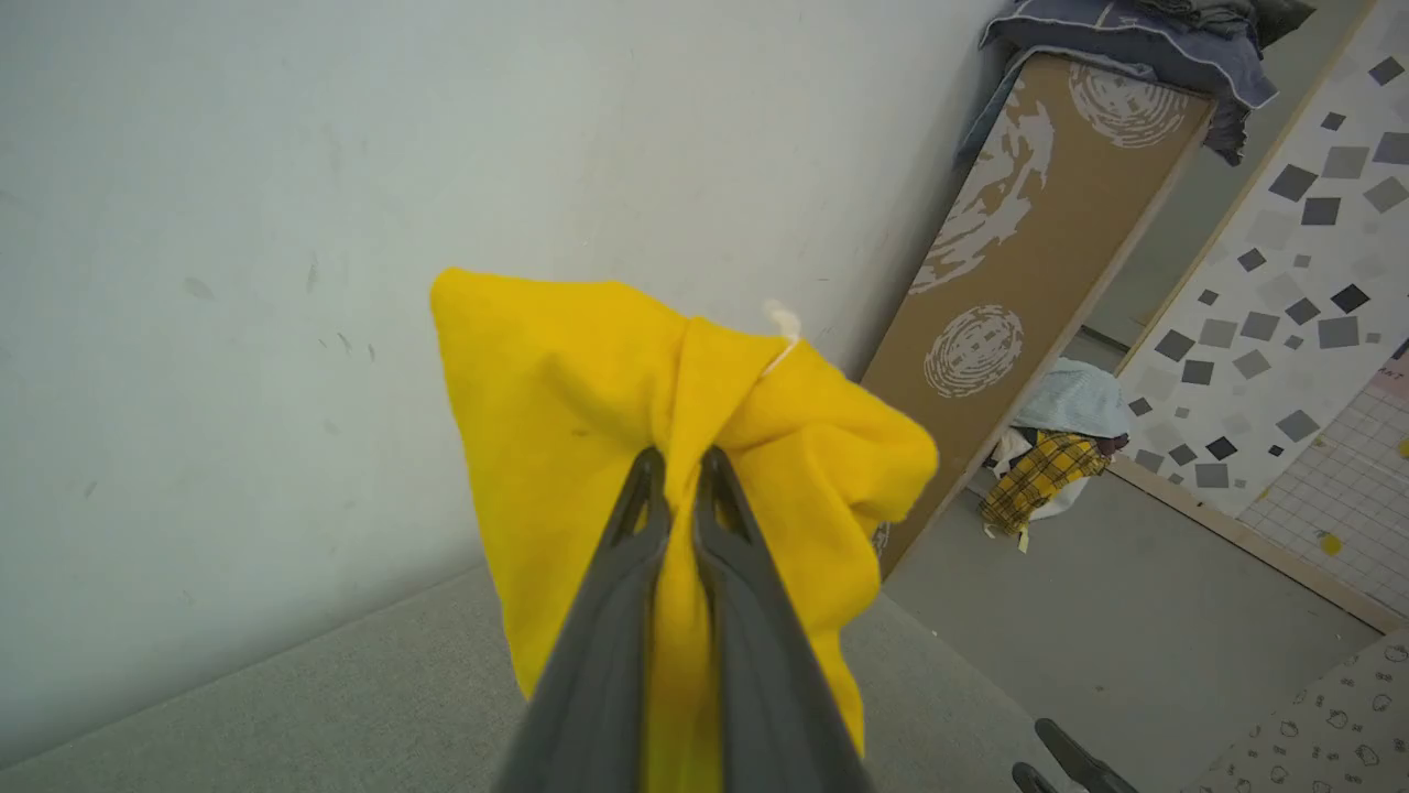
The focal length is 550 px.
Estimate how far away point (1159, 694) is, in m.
0.89
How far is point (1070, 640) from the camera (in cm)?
95.5
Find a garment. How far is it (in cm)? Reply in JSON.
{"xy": [1063, 458], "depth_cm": 107.0}
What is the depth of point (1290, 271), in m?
1.09
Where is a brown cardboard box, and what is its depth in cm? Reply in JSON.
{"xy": [1093, 139], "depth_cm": 65.9}
